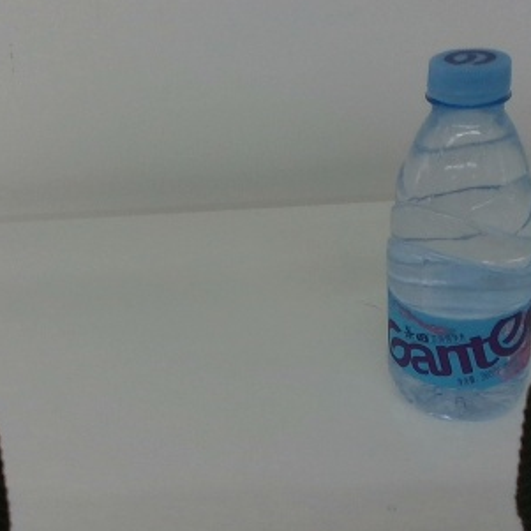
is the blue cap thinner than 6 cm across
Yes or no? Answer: Yes.
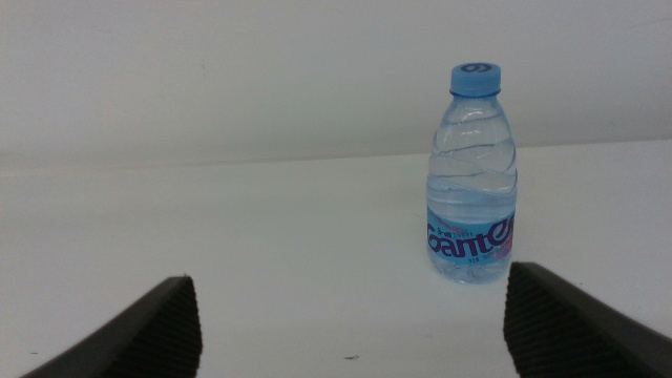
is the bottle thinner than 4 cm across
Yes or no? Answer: No.
